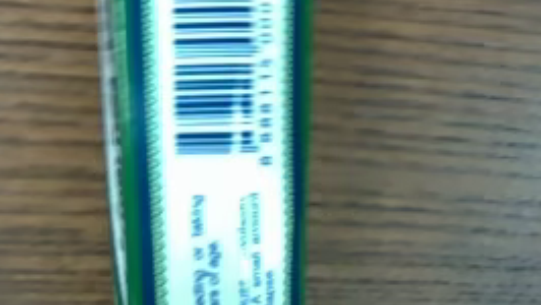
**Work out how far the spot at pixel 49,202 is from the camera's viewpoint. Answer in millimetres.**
about 109 mm

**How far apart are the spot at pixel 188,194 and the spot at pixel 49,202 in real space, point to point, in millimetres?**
about 45 mm

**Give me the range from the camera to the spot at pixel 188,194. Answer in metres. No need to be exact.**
about 0.07 m

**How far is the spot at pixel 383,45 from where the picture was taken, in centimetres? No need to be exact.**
about 12 cm

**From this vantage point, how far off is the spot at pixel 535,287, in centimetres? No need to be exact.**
about 13 cm

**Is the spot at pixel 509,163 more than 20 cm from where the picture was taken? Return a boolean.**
false

